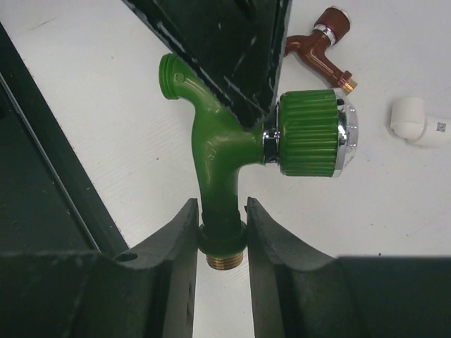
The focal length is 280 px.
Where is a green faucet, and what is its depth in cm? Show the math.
Position in the image: (306, 147)
Edge pixels: (194, 162), (356, 123)
Span in pixels = √((356 − 194)² + (162 − 123)²) = 167 px
Actual span ≈ 6.7 cm
Distance from the camera = focal length × actual span / span in pixels = 280 × 6.7 / 167 = 11.2 cm
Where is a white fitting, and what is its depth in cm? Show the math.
Position in the image: (425, 130)
Edge pixels: (419, 145), (424, 101)
Span in pixels = √((424 − 419)² + (145 − 101)²) = 44 px
Actual span ≈ 5.1 cm
Distance from the camera = focal length × actual span / span in pixels = 280 × 5.1 / 44 = 32.5 cm
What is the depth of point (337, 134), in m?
0.102
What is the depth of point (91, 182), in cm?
32.4
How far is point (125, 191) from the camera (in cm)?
32.4
